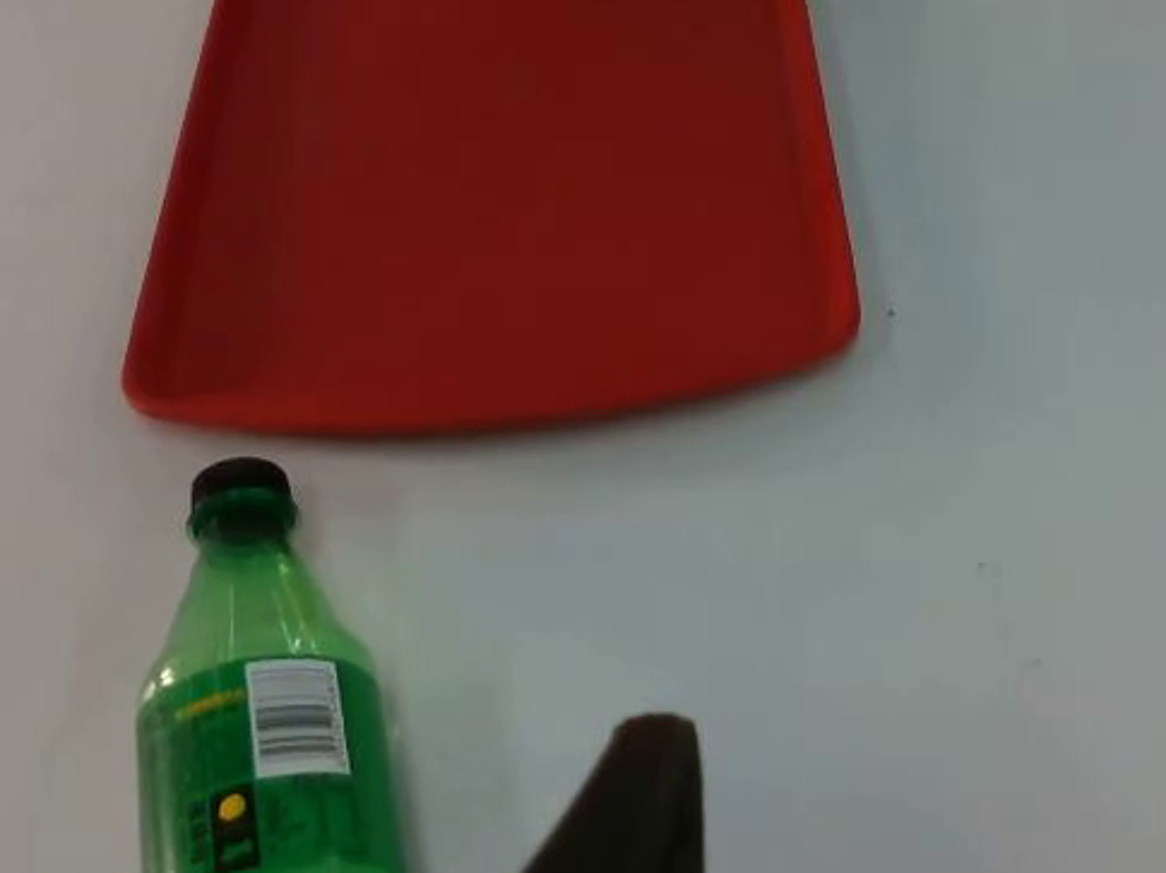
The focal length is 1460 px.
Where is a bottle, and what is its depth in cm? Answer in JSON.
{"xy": [265, 758], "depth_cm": 37.1}
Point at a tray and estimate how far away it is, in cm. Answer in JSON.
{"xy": [506, 109], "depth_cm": 61.5}
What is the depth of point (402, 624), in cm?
45.6
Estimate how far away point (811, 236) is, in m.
0.555
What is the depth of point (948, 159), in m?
0.586
